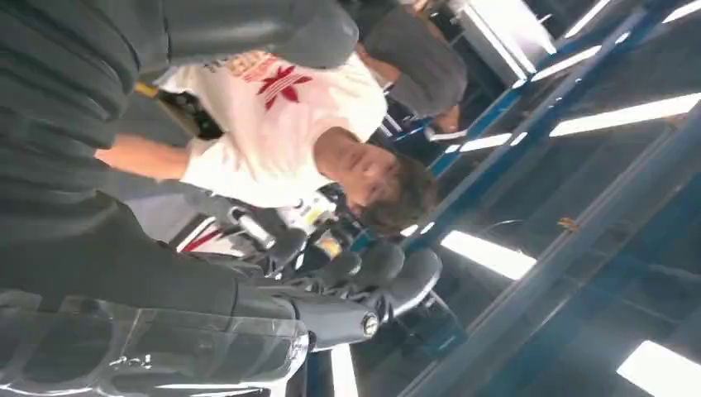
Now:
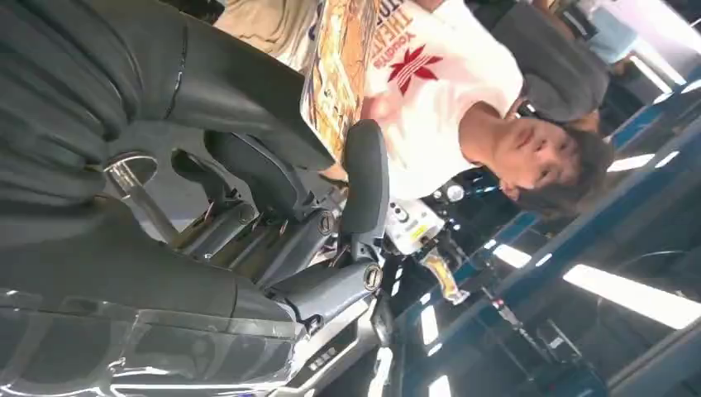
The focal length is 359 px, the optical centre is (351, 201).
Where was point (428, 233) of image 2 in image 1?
[321, 217]
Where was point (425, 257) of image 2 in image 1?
[319, 239]
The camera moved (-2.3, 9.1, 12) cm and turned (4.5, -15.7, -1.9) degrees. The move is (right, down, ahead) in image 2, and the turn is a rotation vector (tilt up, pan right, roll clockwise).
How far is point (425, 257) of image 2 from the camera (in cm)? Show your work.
Match in image 1: (319, 239)
Lens distortion: small
With the camera's turn undone = (319, 239) rotated by (-4.5, 15.7, 1.9) degrees = (417, 269)
Disparity in y = 269 - 257 = 12 px
Pixels from centre = 269 - 201 = 68 px
Depth = (focal length · move down - pixels from centre · move ahead) / disparity = (359 · 9.1 - 68 · 12) / 12 = (3266.9 - 816) / 12 = 2450.9 / 12 = 204.2 cm
